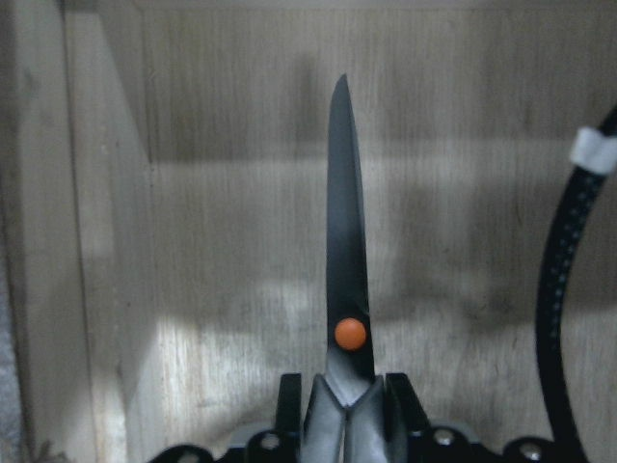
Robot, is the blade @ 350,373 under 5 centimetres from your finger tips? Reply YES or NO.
YES
